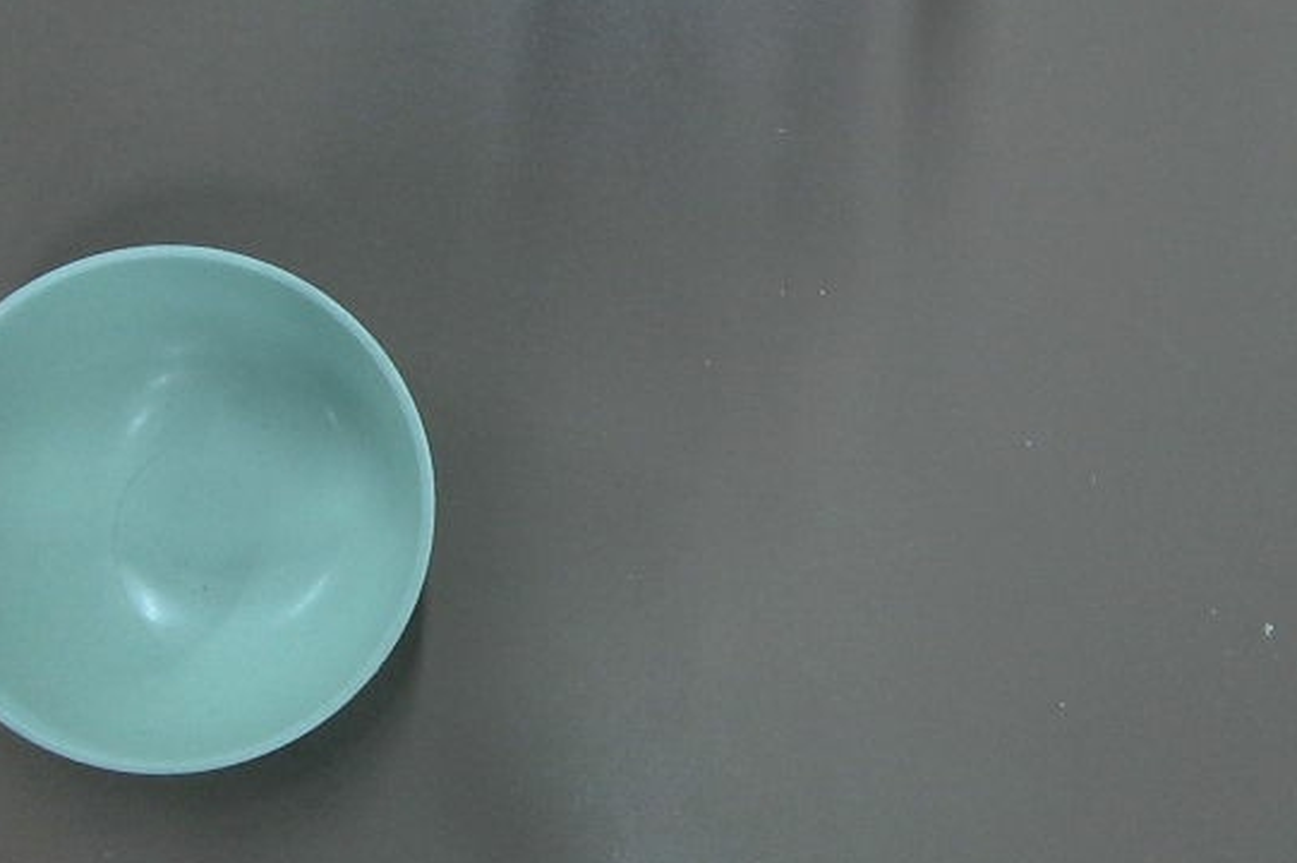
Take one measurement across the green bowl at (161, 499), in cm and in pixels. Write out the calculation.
Physical size ~ 13.6 cm
Opposite edges: (164, 248), (164, 773)
Apparent size = 773 - 248 = 525 px
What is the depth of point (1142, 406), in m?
0.359
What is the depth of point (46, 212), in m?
0.336
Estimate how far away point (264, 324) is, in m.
0.313
